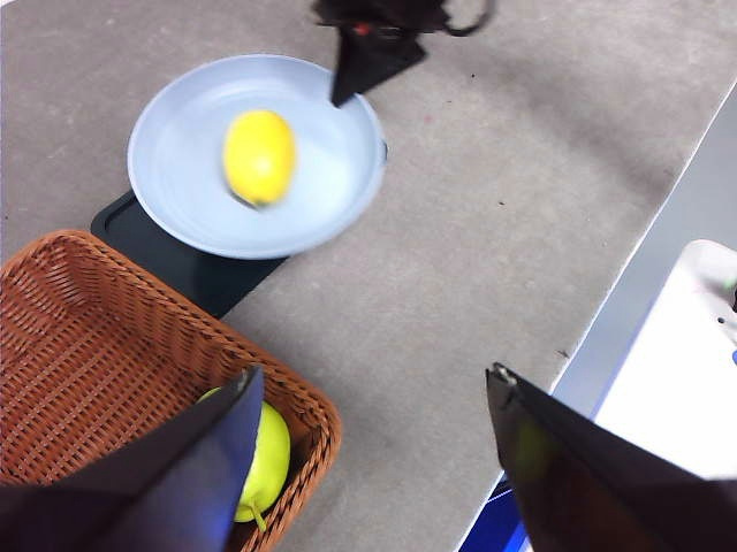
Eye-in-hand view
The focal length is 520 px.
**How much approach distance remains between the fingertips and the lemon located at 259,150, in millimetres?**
Roughly 370 millimeters ahead of the tips.

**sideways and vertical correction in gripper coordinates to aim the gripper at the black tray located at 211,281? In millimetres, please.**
The in-plane displacement from the gripper axis to the black tray located at 211,281 amounts to 147 millimeters to the left and 95 millimeters down.

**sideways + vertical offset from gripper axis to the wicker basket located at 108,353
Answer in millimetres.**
Move 216 millimeters to the left and 135 millimeters down.

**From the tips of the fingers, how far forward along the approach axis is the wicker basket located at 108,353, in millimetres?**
Approximately 260 millimeters.

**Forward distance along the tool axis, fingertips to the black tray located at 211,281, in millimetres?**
319 millimeters forward.

